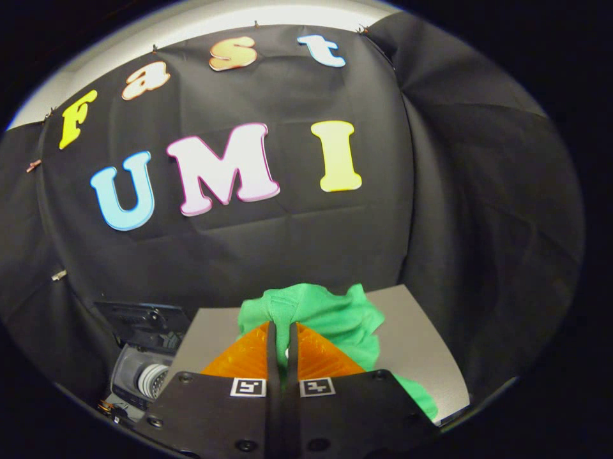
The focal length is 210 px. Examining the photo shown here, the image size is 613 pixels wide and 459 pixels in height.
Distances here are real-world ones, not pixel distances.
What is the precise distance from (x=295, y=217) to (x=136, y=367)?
74.3cm

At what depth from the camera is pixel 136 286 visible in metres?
0.66

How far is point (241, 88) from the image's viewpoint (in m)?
0.56

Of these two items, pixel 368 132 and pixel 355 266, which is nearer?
pixel 368 132

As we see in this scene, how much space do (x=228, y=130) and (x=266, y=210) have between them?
35.7 centimetres

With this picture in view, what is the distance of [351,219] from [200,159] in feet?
1.97

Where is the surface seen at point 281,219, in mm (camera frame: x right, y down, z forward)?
(-86, -41, 735)

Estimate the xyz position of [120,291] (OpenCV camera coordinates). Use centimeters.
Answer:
(-86.6, 32.6, 64.6)

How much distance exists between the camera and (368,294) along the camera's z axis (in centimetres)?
32.7

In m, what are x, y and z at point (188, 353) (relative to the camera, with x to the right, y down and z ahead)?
(-0.172, 0.215, 0.223)

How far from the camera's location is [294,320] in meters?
0.14

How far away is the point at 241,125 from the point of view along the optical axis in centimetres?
60.6

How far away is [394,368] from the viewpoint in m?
0.18

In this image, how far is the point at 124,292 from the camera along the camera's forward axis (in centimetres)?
65.5

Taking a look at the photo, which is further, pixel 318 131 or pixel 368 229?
pixel 368 229

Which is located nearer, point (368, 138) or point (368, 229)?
point (368, 138)

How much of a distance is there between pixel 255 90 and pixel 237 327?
0.81 m

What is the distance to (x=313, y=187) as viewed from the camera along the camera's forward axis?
2.383 ft

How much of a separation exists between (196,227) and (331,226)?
1.627 feet

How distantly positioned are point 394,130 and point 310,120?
1.125ft

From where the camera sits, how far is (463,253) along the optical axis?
0.63 m
